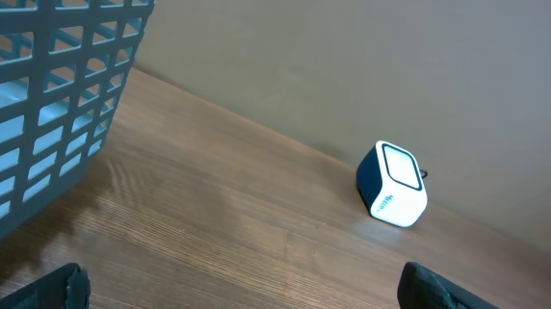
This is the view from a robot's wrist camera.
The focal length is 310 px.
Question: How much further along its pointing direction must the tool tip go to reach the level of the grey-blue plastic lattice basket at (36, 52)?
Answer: 3.3 in

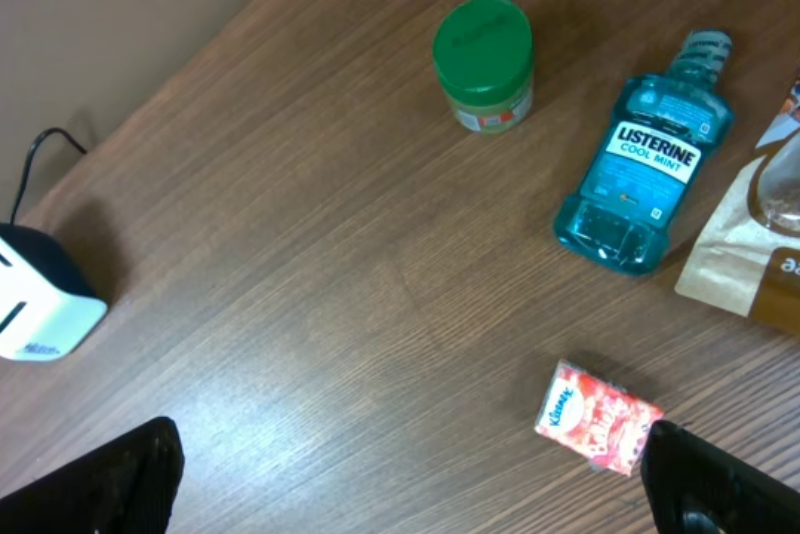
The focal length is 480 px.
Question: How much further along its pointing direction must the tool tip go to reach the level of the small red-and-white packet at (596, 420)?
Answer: 7.1 in

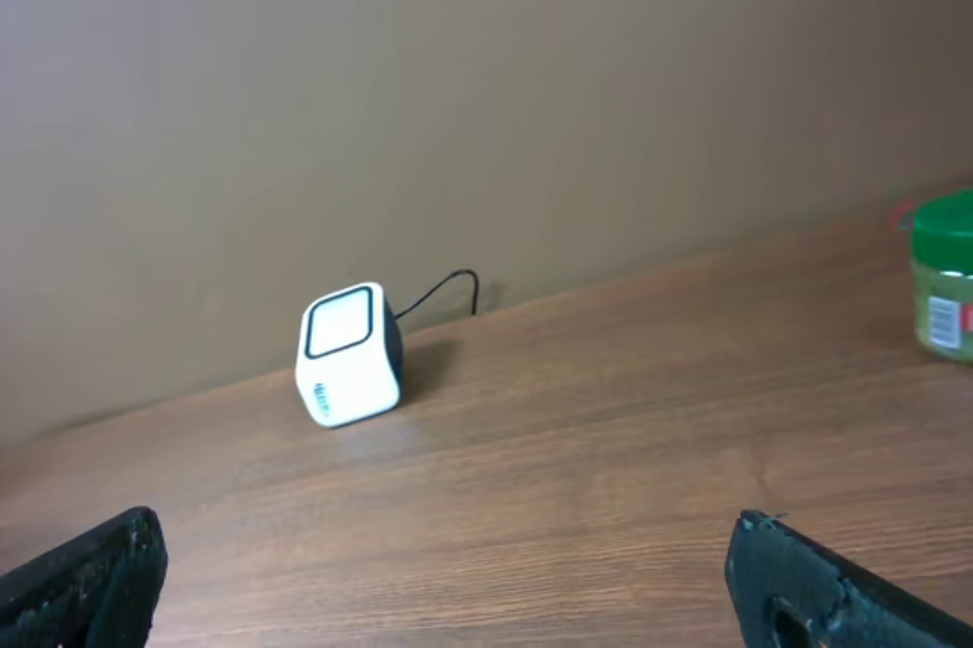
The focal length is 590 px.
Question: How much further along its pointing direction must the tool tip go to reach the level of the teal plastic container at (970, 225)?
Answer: 9.1 in

